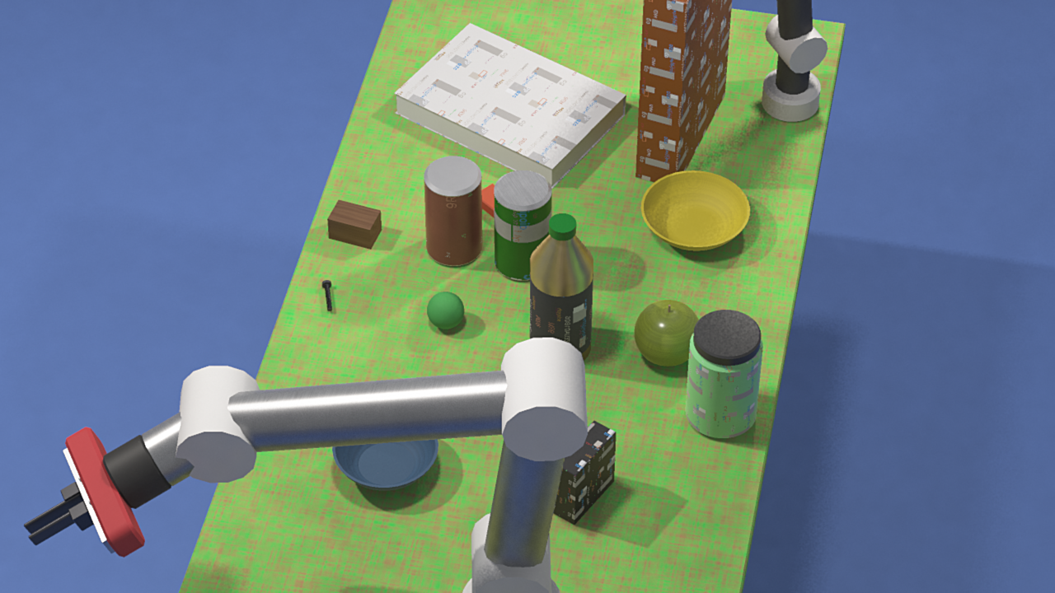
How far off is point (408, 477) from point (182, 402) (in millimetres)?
336

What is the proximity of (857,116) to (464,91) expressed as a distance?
1.16 meters

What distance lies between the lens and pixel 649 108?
3215 millimetres

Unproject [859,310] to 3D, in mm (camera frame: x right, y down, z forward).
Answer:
(491, 20, 4055)

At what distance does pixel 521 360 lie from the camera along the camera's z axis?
2584 mm

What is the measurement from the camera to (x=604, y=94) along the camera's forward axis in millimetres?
3356

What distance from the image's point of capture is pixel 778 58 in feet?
10.94

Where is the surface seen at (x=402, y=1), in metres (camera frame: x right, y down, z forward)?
(-0.161, -0.380, 3.527)

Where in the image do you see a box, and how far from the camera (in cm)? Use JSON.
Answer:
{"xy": [586, 473], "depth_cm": 289.6}

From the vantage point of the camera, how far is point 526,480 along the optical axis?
263.4 centimetres

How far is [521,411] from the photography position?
2541 mm

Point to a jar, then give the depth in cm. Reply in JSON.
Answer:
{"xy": [724, 374], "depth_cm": 293.5}

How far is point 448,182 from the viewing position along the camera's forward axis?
3121mm

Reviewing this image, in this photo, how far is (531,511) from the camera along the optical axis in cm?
266.8

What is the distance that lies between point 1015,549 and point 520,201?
103.8 cm

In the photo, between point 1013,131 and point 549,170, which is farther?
point 1013,131

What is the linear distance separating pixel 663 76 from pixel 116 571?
109.5cm

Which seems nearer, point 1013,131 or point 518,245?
point 518,245

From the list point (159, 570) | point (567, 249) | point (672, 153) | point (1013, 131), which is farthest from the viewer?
point (1013, 131)
